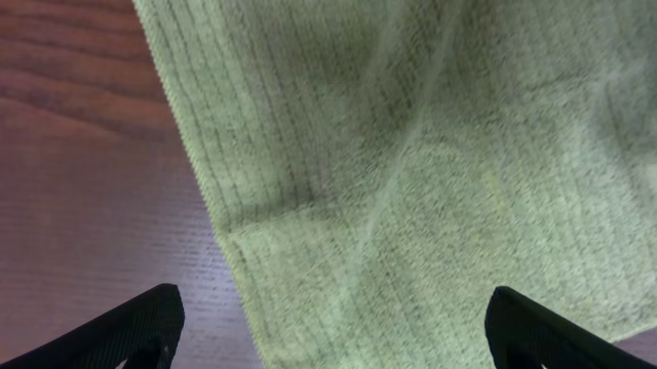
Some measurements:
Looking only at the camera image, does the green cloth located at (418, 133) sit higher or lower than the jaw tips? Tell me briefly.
The green cloth located at (418, 133) is higher in the camera image.
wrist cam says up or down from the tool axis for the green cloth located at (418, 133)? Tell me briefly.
Move the hand up.
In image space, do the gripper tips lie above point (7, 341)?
Yes.
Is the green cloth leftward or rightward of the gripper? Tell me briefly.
I'm going with right.
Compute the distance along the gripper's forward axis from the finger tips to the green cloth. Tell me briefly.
About 9.4 cm along the axis.
